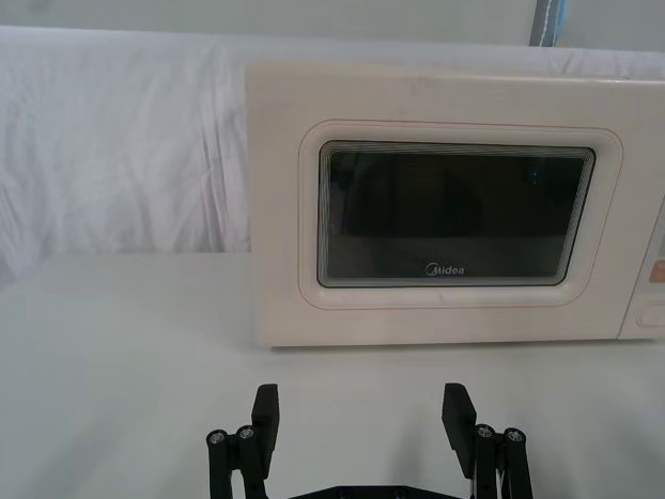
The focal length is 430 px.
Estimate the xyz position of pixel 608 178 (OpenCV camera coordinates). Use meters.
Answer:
(0.231, -0.059, 0.349)

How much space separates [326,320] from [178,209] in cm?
41.2

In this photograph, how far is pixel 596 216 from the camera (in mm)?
362

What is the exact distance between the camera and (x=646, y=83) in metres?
0.32

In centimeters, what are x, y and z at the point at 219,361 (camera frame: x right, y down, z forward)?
(-10.5, 10.5, 39.3)

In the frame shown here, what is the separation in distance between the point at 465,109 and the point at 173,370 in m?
0.33

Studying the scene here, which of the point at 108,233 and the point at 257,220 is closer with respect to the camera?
the point at 257,220

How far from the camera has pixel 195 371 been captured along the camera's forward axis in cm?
38.0

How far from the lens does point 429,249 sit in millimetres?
368

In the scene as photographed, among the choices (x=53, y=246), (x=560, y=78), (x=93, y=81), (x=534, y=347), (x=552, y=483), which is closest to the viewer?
(x=552, y=483)

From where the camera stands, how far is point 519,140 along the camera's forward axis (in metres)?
0.33

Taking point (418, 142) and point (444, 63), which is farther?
point (444, 63)

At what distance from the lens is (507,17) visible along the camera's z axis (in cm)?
83.2

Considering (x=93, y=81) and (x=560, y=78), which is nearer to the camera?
(x=560, y=78)

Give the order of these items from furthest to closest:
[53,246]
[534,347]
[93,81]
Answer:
[53,246], [93,81], [534,347]

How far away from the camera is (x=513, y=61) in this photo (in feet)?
2.08

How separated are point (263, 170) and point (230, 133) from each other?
365 millimetres

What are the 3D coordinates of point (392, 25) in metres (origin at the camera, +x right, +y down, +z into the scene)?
(0.117, -0.434, 0.817)

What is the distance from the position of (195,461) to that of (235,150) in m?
0.48

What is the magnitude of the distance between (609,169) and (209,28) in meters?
0.72

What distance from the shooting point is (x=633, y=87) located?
31.9cm

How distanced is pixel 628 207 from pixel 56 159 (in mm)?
734

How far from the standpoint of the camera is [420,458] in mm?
295
